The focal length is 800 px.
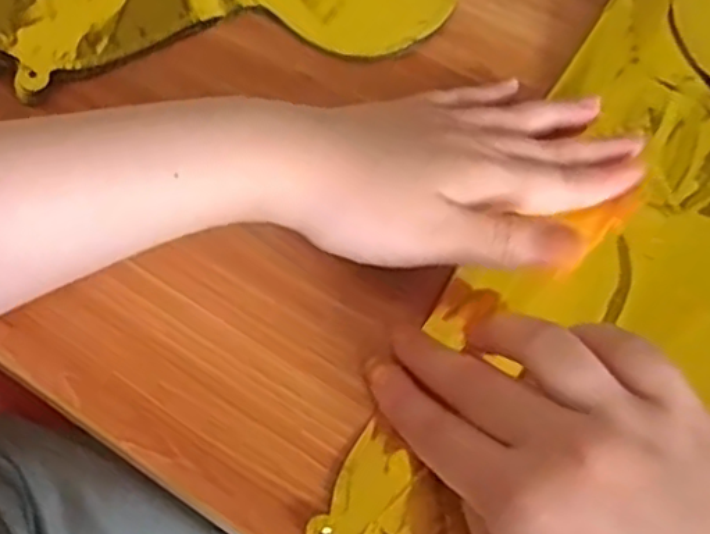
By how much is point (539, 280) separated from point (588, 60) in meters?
0.115

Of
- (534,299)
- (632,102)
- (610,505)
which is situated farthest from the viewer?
(632,102)

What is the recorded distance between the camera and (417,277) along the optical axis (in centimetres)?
35.2

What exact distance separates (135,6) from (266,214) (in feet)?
0.553

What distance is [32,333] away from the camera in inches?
12.25

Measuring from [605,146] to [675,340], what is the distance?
0.089 metres

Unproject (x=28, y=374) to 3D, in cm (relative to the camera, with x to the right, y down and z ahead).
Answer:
(-13.2, 4.4, 30.8)

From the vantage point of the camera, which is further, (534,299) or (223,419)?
(534,299)

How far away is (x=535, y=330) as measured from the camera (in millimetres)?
289

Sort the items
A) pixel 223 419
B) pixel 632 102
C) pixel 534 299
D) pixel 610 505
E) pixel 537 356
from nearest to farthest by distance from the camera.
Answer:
pixel 610 505 → pixel 537 356 → pixel 223 419 → pixel 534 299 → pixel 632 102

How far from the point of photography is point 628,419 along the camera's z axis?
0.876 ft

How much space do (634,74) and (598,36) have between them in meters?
0.024

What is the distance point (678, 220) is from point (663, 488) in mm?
145

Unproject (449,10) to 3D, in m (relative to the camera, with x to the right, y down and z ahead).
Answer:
(0.045, -0.127, 0.418)

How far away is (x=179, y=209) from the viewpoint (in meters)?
0.299

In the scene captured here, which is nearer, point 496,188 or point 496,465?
point 496,465

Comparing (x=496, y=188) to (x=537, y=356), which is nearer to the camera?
(x=537, y=356)

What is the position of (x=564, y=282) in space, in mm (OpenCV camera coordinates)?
(84, 7, 351)

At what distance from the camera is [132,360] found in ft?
1.045

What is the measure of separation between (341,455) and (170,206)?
0.378 feet

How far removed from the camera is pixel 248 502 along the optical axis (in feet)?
0.984

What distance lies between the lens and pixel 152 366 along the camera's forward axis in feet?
1.048

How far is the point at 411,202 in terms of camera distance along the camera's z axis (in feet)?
1.022
